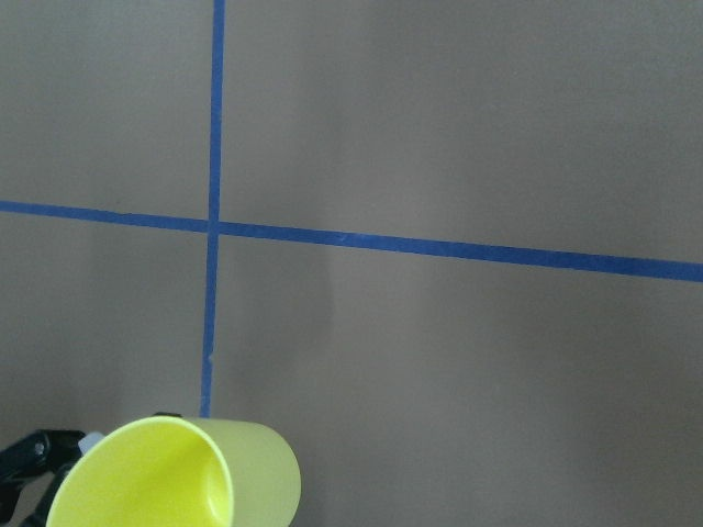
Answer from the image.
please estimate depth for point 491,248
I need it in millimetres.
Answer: approx. 315 mm
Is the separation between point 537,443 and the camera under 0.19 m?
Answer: nope
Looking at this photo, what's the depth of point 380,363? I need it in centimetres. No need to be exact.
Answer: approx. 35 cm
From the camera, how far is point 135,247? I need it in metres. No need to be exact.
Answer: approx. 0.42 m
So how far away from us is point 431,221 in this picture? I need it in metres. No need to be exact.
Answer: approx. 0.33 m
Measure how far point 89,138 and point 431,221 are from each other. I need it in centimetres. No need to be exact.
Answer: approx. 31 cm
